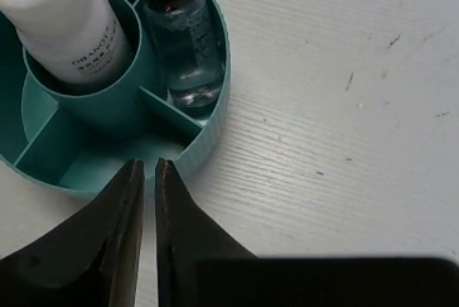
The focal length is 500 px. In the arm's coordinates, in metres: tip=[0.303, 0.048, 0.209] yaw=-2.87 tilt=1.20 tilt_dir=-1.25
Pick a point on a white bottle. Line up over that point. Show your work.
White bottle: at (62, 15)
Spot straight below the gripper: (196, 228)
Gap right in the image ≈ -0.041 m
Gap up in the image ≈ 0.069 m
Image right, in the arm's axes = (cos(yaw), sin(yaw)) = (cos(-2.87), sin(-2.87)) = (-0.963, -0.268)
Image up, in the arm's axes = (-sin(yaw), cos(yaw)) = (0.268, -0.963)
Move = gap right × image right + gap up × image up = -0.041 × (-0.963, -0.268) + 0.069 × (0.268, -0.963) = (0.058, -0.055) m
Target = tip + move = (0.303, 0.048) + (0.058, -0.055) = (0.361, -0.007) m
Length of the move = √(0.058² + (-0.055)²) = 0.080 m
Lined up already (within 0.02 m)? 0.080 ≥ 0.02, so no
